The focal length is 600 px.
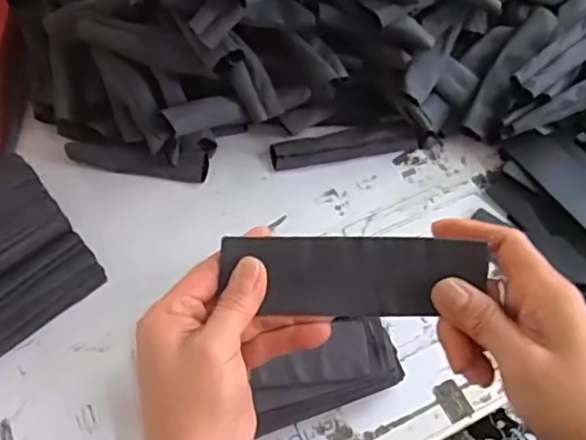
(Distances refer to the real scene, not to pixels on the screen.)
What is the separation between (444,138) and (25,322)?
1.486 feet

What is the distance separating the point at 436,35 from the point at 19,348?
0.50 meters

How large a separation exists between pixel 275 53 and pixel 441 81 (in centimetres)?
17.2

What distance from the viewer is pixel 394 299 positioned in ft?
1.11

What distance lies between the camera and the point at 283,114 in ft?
2.06

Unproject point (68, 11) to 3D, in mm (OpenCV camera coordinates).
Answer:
(-231, -215, 620)

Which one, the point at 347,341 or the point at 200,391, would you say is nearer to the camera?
the point at 200,391

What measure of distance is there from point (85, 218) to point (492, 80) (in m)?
0.44

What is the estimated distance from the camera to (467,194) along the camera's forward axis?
1.997ft

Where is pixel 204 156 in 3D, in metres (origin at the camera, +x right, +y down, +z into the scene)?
(-0.093, -0.067, 0.635)

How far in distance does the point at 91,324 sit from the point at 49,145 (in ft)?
0.75

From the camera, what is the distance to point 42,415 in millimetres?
519

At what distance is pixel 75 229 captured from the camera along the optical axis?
58.8 cm

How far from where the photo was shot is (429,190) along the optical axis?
61.6cm

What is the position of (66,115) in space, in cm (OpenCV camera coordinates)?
(-24.1, -11.2, 64.3)

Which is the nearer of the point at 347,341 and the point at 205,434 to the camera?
the point at 205,434

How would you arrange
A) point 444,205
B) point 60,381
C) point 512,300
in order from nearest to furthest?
point 512,300 < point 60,381 < point 444,205

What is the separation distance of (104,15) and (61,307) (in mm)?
289

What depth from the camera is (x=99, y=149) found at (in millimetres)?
640

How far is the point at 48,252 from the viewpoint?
1.897 ft

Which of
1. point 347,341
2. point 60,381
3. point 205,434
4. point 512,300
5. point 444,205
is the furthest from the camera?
point 444,205

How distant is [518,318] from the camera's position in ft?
1.05

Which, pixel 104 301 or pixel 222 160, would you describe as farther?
pixel 222 160
